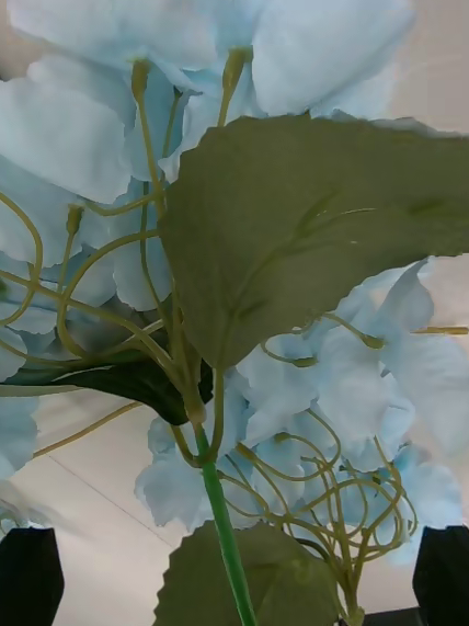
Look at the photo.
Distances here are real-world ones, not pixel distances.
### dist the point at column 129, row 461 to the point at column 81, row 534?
113 mm

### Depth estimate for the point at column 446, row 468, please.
235 mm

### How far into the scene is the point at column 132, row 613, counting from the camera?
408 mm

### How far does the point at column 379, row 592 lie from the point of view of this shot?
338 mm

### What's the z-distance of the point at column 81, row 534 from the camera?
316 mm

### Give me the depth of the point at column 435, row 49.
125 mm

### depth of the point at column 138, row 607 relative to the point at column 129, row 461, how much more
145 mm

